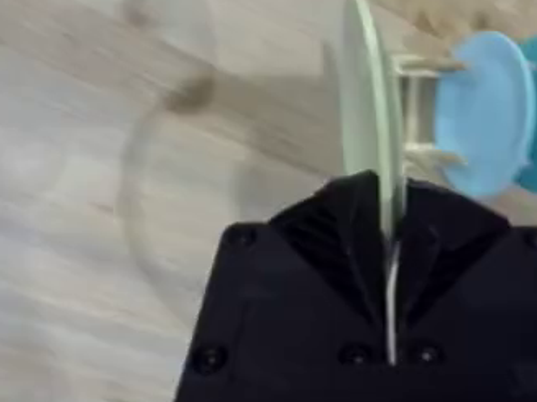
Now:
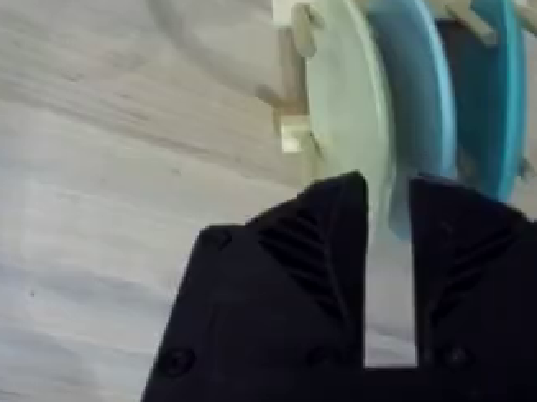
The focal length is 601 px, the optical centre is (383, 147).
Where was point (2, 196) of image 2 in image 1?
[178, 203]
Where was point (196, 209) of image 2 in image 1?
hidden
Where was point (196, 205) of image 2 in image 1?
hidden
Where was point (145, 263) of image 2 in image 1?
hidden
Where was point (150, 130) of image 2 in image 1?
[292, 154]
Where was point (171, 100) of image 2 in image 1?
[310, 132]
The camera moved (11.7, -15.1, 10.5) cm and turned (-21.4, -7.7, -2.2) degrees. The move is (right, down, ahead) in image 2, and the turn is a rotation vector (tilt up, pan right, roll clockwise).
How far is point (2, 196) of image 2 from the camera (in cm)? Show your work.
In image 1: (178, 203)
Lens distortion: small
Corrected for the turn = (178, 203) rotated by (21.4, 7.7, 2.2) degrees = (262, -31)
Shift in x = 262 − 2 = 260 px
Pixels from centre = 262 − 383 = -121 px
Depth = (focal length × move right − pixels from centre × move ahead) / shift = (601 × 11.7 − (-121) × 10.5) / 260 = (7031.7 − (-1270.5)) / 260 = 8302.2 / 260 = 31.9 cm
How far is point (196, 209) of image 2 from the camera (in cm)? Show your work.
In image 1: hidden, so can't triangulate
Estimated depth ≈ 34.1 cm
